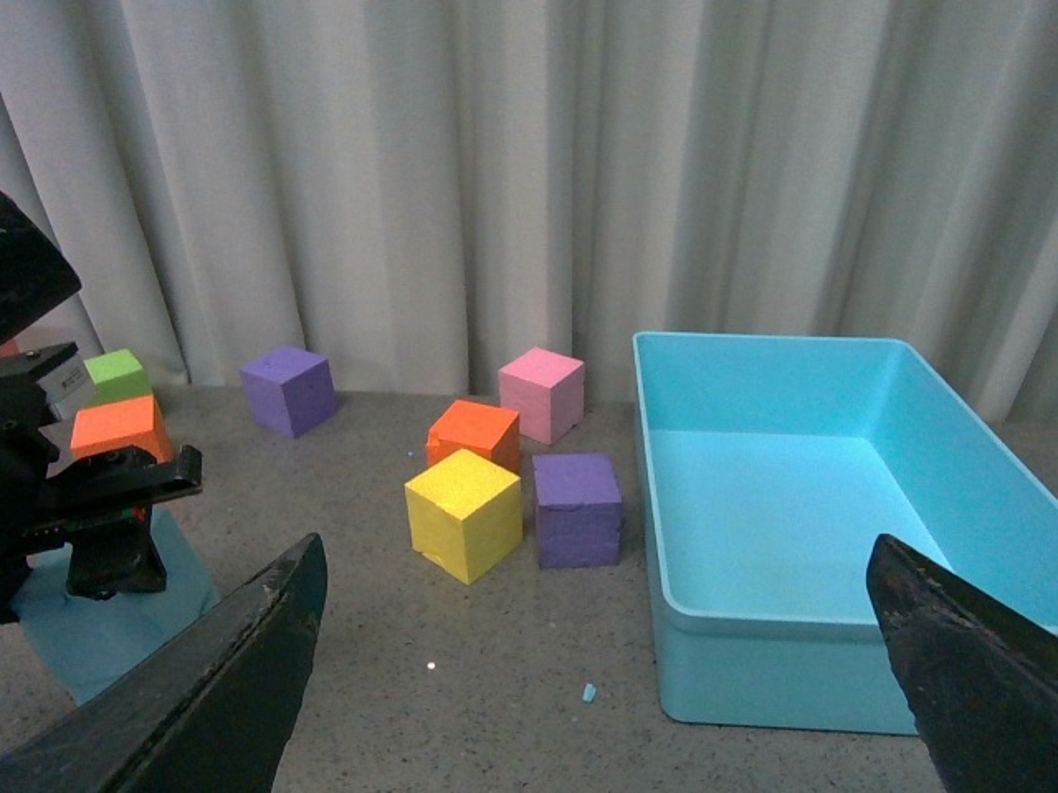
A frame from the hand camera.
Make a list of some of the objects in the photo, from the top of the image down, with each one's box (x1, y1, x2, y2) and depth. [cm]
1. gray curtain: [0, 0, 1058, 420], 60.7 cm
2. blue plastic bin: [635, 332, 1058, 734], 57.9 cm
3. purple cube: [240, 347, 337, 438], 61.4 cm
4. pink cube: [499, 347, 585, 444], 60.2 cm
5. green cube: [84, 349, 152, 406], 62.7 cm
6. orange cube: [71, 395, 175, 463], 55.1 cm
7. orange cube: [427, 400, 521, 474], 52.6 cm
8. yellow cube: [405, 449, 522, 585], 44.2 cm
9. purple cube: [532, 453, 623, 568], 45.4 cm

